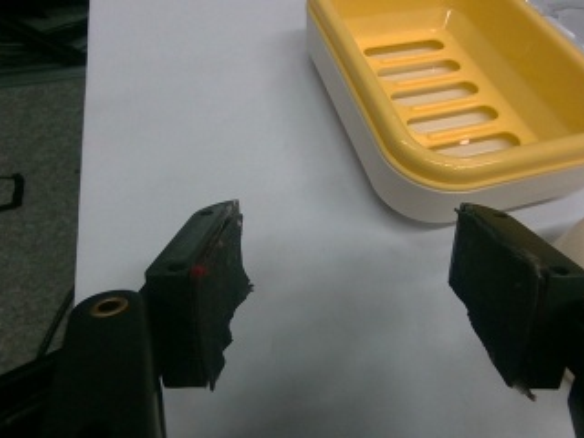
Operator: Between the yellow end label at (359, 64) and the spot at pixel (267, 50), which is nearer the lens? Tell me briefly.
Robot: I don't see a yellow end label.
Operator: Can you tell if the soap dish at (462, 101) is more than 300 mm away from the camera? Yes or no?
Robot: No.
